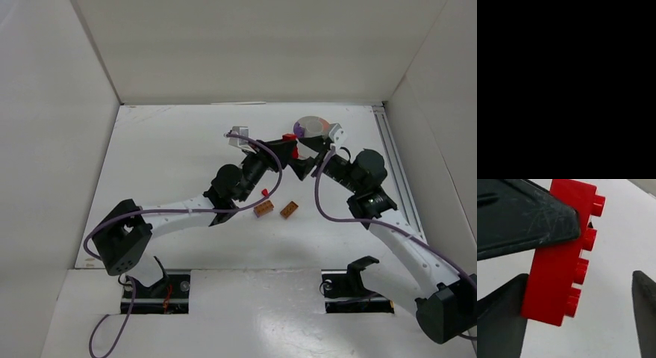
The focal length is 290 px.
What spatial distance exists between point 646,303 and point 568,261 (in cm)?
3.7

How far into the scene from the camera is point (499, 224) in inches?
4.62

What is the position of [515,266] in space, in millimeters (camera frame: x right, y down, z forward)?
(-92, -4, 537)

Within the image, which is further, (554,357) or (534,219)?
(554,357)

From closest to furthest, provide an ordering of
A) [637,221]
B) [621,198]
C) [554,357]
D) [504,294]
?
[504,294], [554,357], [637,221], [621,198]

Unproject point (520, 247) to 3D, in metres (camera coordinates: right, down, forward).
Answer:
(-0.018, -0.009, 0.117)

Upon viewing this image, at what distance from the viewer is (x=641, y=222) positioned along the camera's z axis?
62.1 cm

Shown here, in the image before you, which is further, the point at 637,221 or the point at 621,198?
the point at 621,198

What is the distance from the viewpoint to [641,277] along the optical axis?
0.129m

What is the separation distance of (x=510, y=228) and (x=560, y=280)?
0.031m

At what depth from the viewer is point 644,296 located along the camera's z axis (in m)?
0.109

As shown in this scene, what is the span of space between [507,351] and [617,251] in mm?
476

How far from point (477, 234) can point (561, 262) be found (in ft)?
0.118

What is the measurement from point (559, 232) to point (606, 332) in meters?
0.369

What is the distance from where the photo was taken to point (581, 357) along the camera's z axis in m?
0.435

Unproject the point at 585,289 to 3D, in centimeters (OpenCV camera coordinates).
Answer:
(3.4, 3.6, 50.9)

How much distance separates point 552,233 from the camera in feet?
0.379

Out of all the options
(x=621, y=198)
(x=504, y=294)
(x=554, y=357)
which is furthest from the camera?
(x=621, y=198)

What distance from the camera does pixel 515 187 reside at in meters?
0.114

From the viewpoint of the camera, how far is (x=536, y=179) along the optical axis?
0.708 metres

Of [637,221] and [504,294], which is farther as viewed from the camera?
[637,221]

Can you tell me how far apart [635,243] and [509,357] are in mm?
502

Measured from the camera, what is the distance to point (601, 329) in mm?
463
